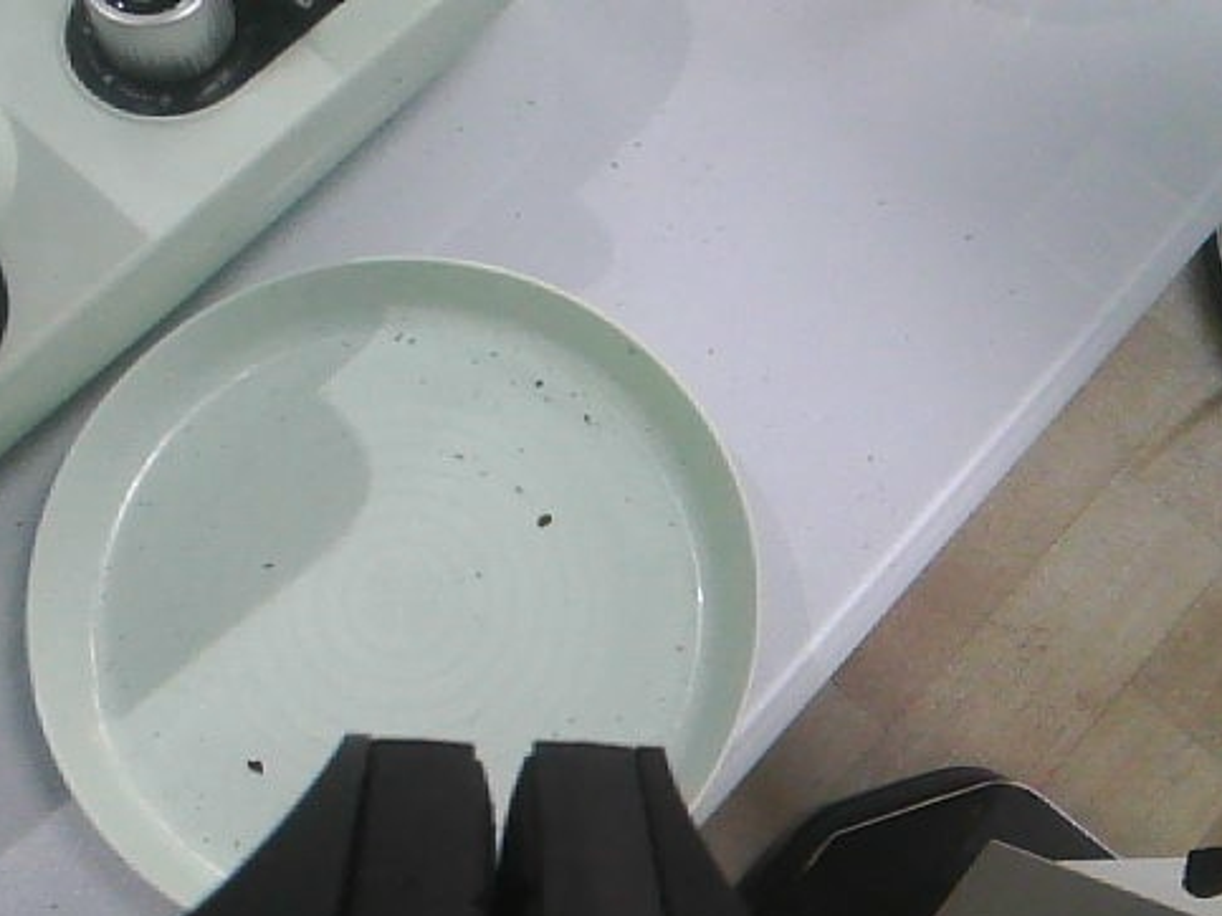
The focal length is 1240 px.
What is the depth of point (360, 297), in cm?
34.4
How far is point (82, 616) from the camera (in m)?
0.320
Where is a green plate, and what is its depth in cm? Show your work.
Location: (398, 499)
Edges: (28, 632), (737, 488)
Span in the image = √((737 − 28)² + (632 − 488)²) = 723 px
Physical span ≈ 18.3 cm
Depth = focal length × physical span / span in the image = 1240 × 18.3 / 723 = 31.4 cm
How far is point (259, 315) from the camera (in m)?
0.338
